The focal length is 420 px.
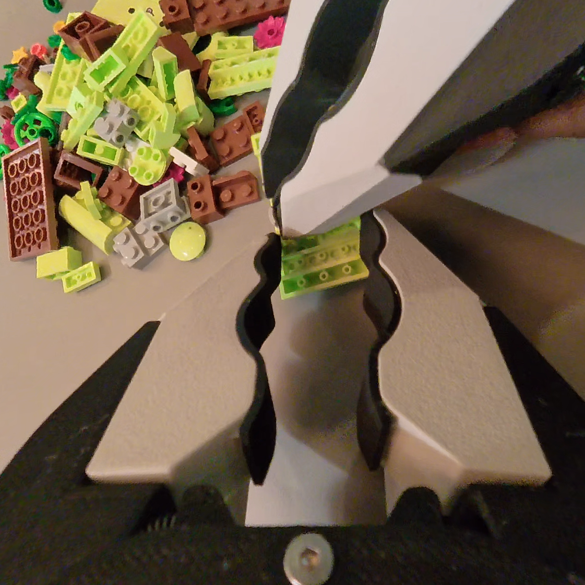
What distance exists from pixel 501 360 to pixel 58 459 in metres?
0.08

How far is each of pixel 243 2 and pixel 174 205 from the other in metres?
0.09

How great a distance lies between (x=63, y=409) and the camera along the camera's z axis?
0.08m

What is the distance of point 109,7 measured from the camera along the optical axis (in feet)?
0.59

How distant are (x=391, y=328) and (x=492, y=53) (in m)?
0.06

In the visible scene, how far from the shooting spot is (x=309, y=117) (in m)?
0.12

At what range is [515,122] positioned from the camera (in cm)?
6.8

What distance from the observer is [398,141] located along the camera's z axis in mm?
82

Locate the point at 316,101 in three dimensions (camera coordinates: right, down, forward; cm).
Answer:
(0.7, -5.6, 11.9)

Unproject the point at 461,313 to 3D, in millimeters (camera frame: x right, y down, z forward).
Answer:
(38, 4, 92)

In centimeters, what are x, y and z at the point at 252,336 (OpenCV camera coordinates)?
(-0.9, 1.0, 10.3)

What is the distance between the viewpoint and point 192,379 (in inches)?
3.19

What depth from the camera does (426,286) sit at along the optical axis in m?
0.10

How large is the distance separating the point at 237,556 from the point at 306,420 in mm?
93

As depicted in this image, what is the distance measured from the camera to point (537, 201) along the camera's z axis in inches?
5.10

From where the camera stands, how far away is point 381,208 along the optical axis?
0.14 m

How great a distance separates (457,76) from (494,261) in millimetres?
78

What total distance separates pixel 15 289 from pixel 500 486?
20.7cm
